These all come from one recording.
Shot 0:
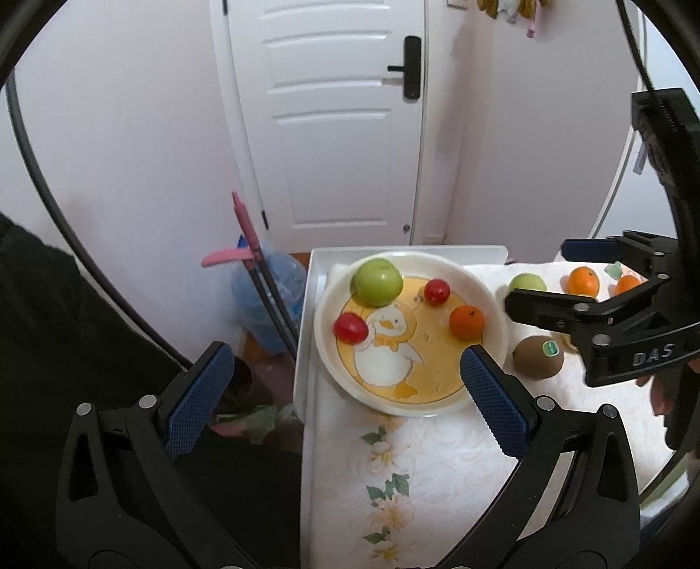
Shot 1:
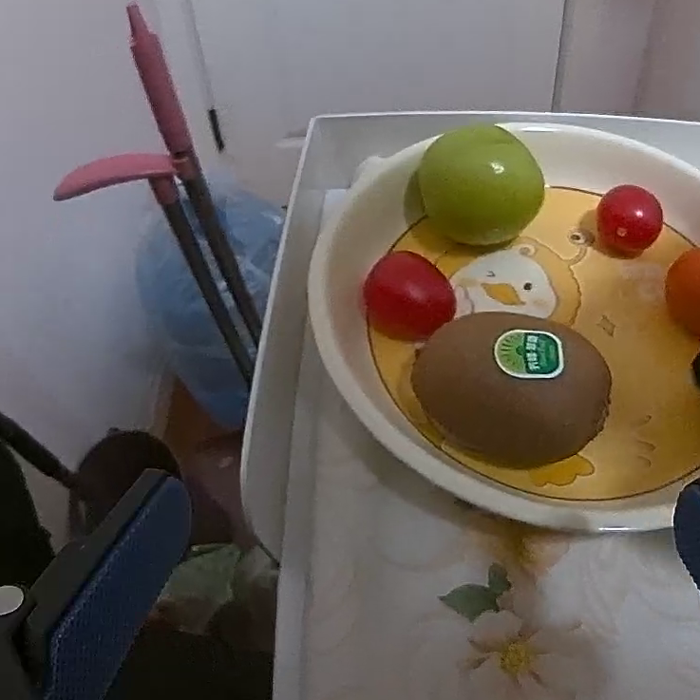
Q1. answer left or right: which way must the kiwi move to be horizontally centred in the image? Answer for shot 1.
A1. left

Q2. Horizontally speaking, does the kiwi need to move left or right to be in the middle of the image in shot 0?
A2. left

